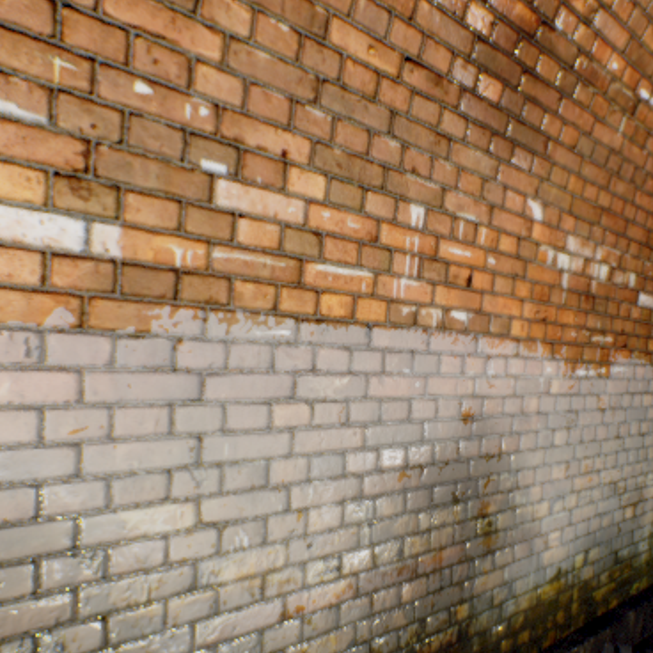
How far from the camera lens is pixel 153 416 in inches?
63.2

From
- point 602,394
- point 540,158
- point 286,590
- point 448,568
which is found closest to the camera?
point 286,590

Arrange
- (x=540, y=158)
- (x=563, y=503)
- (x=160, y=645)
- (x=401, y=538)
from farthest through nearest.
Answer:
(x=563, y=503)
(x=540, y=158)
(x=401, y=538)
(x=160, y=645)

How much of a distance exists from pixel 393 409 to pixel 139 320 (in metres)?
0.98

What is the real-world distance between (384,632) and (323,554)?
485 millimetres

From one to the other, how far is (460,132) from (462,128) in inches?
0.6

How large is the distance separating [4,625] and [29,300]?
0.77m

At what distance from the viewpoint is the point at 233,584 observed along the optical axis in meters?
1.73

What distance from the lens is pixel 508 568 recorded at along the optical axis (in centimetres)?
259

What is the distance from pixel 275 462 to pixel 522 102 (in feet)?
5.92

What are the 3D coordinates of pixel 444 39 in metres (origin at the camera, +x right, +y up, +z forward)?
(0.44, 1.01, 2.11)

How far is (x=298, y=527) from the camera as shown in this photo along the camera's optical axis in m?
1.88

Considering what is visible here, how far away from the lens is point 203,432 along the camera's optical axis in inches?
66.4

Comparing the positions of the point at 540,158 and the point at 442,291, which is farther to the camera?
the point at 540,158

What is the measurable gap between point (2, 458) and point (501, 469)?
1.98 metres

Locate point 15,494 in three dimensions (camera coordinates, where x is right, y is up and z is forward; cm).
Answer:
(-72, -40, 141)

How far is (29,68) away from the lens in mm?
1432

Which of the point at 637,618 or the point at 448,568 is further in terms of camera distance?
the point at 637,618

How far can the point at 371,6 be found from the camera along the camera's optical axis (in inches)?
75.4

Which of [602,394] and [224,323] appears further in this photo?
[602,394]

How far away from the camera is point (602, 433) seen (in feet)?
10.4

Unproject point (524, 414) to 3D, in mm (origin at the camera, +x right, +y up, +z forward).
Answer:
(980, -438, 2663)

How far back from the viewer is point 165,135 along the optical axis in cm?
161
